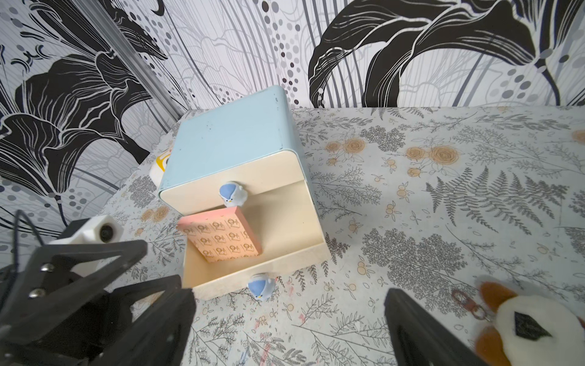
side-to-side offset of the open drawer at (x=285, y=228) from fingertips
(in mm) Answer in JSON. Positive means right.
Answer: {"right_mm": -8}
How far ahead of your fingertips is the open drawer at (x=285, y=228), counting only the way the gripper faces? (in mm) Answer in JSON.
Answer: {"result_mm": 162}
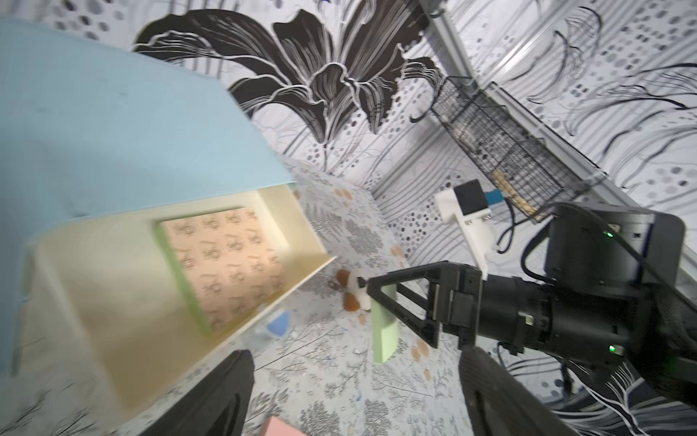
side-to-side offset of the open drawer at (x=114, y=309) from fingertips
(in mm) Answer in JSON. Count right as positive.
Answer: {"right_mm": -130}
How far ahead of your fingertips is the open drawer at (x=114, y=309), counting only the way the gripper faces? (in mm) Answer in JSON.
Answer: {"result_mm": 36}
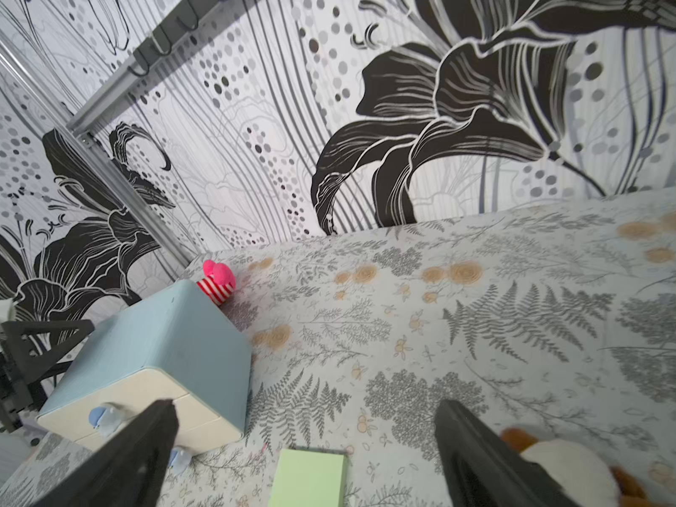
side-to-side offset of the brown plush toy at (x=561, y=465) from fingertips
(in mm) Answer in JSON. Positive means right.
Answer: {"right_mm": 174}
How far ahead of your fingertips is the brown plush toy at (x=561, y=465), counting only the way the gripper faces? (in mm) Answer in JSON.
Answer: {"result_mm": 52}
